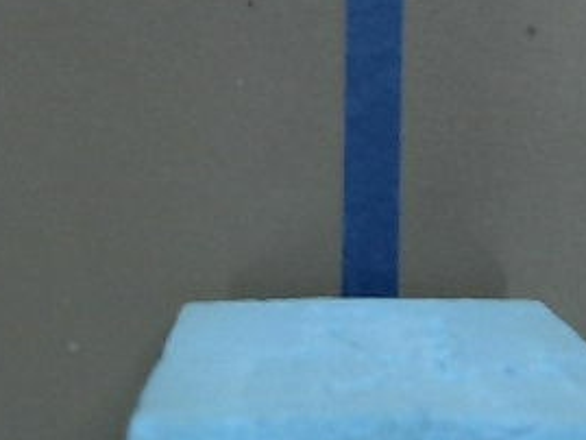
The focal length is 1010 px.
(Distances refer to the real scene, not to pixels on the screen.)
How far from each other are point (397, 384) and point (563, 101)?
7.5cm

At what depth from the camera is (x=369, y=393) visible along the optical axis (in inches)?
4.68

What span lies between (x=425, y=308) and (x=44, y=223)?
6.8 centimetres

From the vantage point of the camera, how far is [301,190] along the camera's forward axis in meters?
0.175

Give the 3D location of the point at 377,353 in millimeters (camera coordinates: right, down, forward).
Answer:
(11, 17, 134)

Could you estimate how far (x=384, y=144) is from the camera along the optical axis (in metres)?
0.175

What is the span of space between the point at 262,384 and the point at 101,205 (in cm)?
6.4

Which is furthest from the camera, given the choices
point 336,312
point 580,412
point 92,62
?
point 92,62

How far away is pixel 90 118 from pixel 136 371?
0.147 ft

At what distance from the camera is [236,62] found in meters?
0.172

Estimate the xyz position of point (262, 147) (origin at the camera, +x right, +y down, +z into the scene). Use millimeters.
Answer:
(-5, -13, 174)

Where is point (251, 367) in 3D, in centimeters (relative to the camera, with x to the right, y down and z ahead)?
(-0.5, 1.8, 12.9)

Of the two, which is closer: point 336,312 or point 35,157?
point 336,312

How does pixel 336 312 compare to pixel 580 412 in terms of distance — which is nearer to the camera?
pixel 580 412

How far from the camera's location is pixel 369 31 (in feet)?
0.565

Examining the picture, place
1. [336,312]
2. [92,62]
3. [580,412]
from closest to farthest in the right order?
1. [580,412]
2. [336,312]
3. [92,62]

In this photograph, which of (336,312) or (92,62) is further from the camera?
(92,62)

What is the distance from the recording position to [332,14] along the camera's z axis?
17.1 cm

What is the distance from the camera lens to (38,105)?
172mm

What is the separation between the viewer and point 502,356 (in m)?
0.133

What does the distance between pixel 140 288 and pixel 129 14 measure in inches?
1.88

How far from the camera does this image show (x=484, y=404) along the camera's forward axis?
0.382ft
